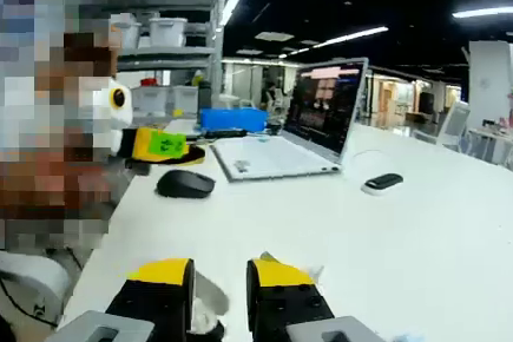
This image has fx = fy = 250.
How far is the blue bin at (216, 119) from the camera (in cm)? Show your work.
Actual size ≈ 27.3 cm
Edge pixels: (201, 120), (265, 120)
Size in the image = 265 - 201 = 64 px
Depth = focal length · actual size / size in the image = 250 · 27.3 / 64 = 106.6 cm
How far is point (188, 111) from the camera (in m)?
2.03
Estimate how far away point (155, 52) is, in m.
1.87
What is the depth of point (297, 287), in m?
0.08
